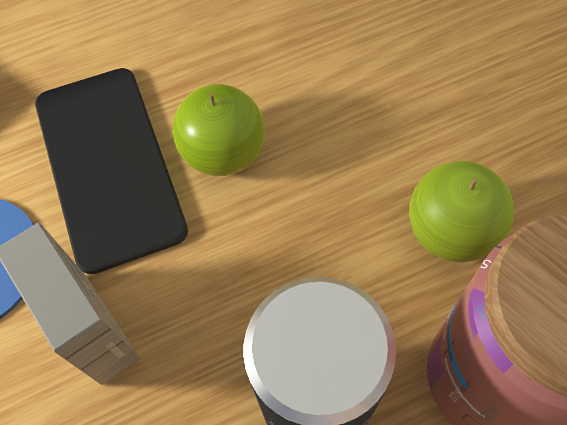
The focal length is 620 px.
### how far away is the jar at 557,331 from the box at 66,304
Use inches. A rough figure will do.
9

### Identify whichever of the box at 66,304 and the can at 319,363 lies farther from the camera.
box

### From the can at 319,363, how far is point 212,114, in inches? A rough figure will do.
8

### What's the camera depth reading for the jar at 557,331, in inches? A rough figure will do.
10

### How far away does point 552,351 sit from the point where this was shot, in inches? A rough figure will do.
9

